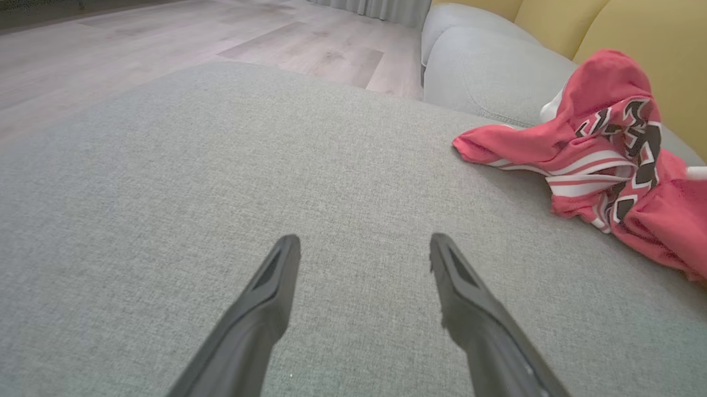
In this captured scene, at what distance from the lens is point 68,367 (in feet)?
0.450

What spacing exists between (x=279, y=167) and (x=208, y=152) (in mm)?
58

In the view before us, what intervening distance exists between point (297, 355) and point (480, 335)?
0.110 m

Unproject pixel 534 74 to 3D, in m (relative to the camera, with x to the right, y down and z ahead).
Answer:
(0.447, -0.307, 0.803)

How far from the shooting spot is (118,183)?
0.725ft

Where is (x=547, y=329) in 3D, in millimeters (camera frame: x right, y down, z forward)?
(113, 76, 180)

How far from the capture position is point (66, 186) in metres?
0.214

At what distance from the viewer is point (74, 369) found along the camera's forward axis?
5.39 inches

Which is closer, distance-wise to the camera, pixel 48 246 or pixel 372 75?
pixel 48 246

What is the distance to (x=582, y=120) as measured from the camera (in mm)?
253

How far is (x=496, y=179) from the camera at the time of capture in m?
0.291

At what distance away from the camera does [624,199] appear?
0.232 metres

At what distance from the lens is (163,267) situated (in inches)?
6.98

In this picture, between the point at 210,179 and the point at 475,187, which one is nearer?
the point at 210,179

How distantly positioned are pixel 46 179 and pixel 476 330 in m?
0.279

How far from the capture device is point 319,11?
10.129ft

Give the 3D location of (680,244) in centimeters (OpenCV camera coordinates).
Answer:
(22.6, 3.1, 20.9)

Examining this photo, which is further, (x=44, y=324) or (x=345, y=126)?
(x=345, y=126)

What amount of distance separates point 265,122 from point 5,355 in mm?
238

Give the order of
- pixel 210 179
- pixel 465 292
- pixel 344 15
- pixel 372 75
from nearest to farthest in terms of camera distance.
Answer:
pixel 465 292 → pixel 210 179 → pixel 372 75 → pixel 344 15

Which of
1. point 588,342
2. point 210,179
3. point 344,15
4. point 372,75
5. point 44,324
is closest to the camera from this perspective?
point 44,324

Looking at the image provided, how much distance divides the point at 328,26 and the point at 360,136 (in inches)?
104.43

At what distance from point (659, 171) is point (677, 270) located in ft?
0.257
